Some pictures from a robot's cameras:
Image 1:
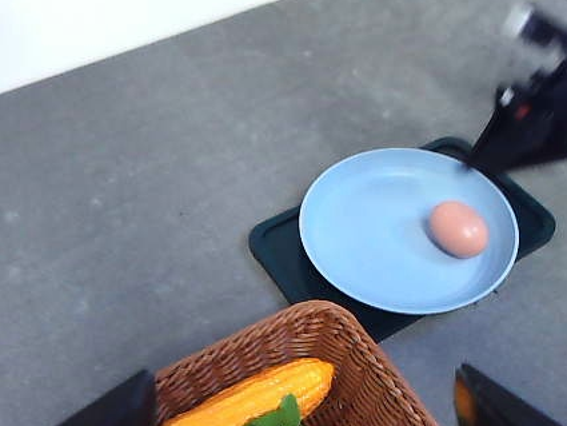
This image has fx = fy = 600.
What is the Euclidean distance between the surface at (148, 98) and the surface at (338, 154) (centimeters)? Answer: 24.6
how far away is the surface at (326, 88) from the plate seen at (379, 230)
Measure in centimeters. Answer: 23.3
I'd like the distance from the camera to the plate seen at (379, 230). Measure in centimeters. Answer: 59.4
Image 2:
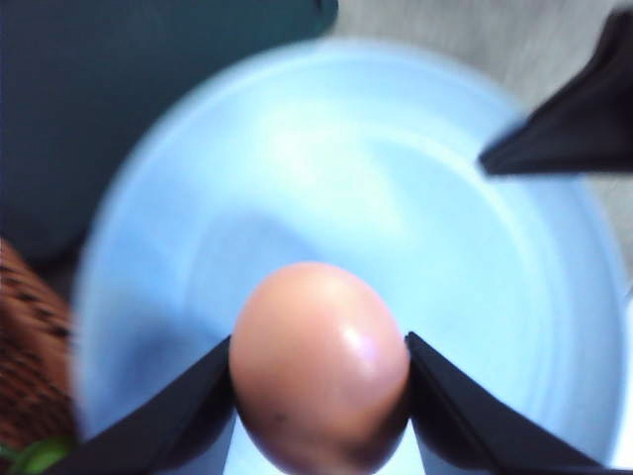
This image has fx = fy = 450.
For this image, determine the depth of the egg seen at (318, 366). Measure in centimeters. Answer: 8.7
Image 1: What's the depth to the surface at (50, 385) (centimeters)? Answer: 50.5
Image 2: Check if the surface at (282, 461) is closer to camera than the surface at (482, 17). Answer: yes
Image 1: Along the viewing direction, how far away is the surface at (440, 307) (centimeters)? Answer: 51.4
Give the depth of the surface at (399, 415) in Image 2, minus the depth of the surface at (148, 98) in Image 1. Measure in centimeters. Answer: -65.0
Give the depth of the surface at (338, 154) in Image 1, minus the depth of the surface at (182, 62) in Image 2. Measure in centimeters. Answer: 39.0
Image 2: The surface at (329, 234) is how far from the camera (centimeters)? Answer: 19.9
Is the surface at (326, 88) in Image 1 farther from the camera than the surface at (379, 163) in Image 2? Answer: yes
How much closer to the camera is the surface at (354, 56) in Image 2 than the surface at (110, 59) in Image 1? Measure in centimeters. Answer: 61.3
